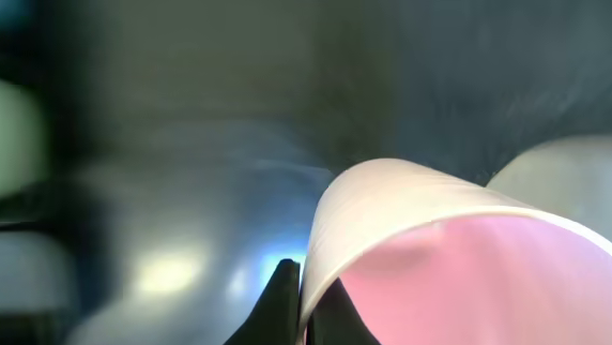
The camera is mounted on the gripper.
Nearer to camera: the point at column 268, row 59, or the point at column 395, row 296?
point at column 395, row 296
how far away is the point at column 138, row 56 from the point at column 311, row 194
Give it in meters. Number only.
0.143
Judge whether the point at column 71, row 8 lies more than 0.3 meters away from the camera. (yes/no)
No
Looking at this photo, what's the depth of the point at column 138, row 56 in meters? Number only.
0.213
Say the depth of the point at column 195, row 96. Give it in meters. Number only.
0.220
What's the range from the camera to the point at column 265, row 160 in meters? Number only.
0.232
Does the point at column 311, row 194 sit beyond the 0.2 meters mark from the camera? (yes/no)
Yes
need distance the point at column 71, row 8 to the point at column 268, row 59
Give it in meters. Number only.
0.122
